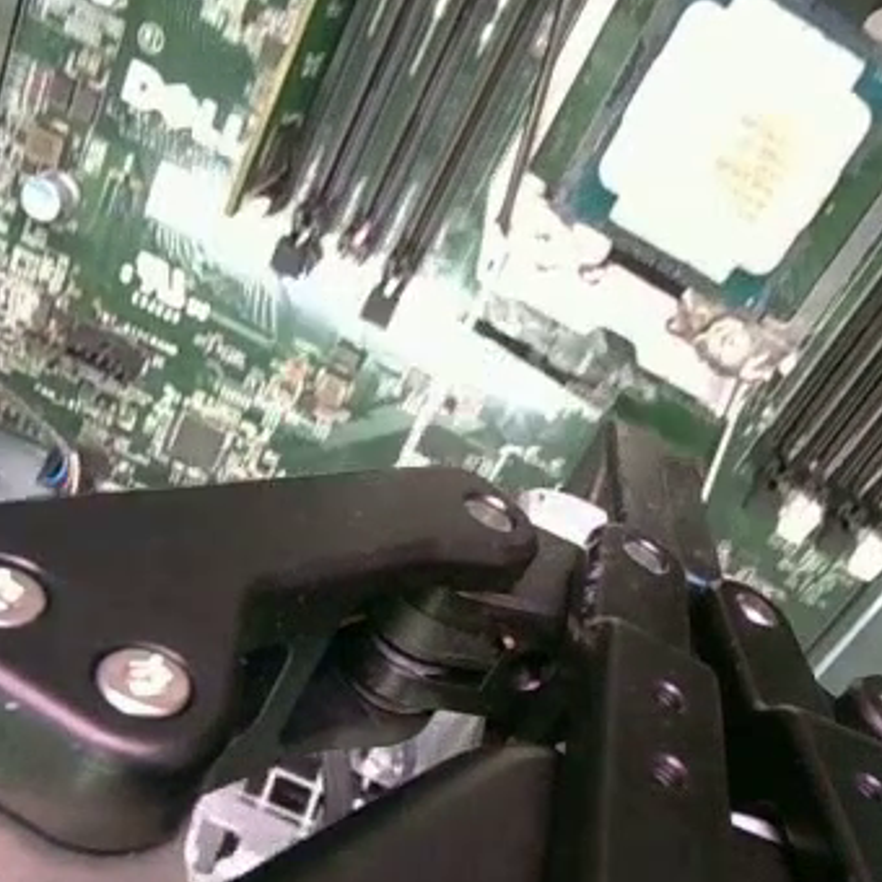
Query: Would the cpu go between two walls 7 centimetres apart?
Result: yes
Query: How far is the black-framed socket from where the picture was taken? Roughly is fine.
Result: 21 centimetres
